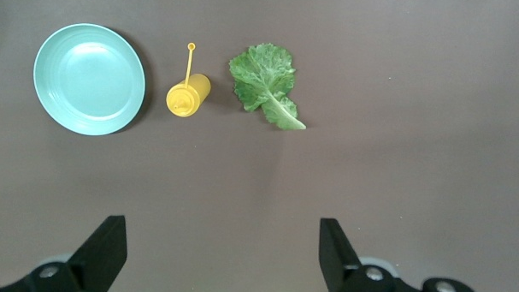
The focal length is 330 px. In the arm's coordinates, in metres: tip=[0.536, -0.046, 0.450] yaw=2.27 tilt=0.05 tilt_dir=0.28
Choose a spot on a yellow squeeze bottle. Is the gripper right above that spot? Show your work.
Yellow squeeze bottle: pixel (185, 97)
Where the gripper would land: (244, 97)
Error right in the picture ≈ -0.077 m
Error up in the picture ≈ 0.022 m
Picture right, in the arm's axes = (cos(yaw), sin(yaw)) = (cos(2.27), sin(2.27)) = (-0.644, 0.765)
Picture up, in the arm's axes = (-sin(yaw), cos(yaw)) = (-0.765, -0.644)
Move = error right * picture right + error up * picture up = -0.077 * (-0.644, 0.765) + 0.022 * (-0.765, -0.644) = (0.033, -0.073) m
Goal = tip + move = (0.536, -0.046) + (0.033, -0.073) = (0.569, -0.119) m
Distance to move = sqrt(0.033^2 + (-0.073)^2) = 0.080 m
Lined up (within 0.02 m)? 0.080 >= 0.02, so no
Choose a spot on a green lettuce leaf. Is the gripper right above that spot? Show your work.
Green lettuce leaf: pixel (263, 73)
Where the gripper would land: (244, 97)
Error right in the picture ≈ 0.035 m
Error up in the picture ≈ 0.044 m
Picture right, in the arm's axes = (cos(yaw), sin(yaw)) = (cos(2.27), sin(2.27)) = (-0.644, 0.765)
Picture up, in the arm's axes = (-sin(yaw), cos(yaw)) = (-0.765, -0.644)
Move = error right * picture right + error up * picture up = 0.035 * (-0.644, 0.765) + 0.044 * (-0.765, -0.644) = (-0.056, -0.002) m
Goal = tip + move = (0.536, -0.046) + (-0.056, -0.002) = (0.480, -0.048) m
Distance to move = sqrt((-0.056)^2 + (-0.002)^2) = 0.056 m
Lined up (within 0.02 m)? 0.056 >= 0.02, so no
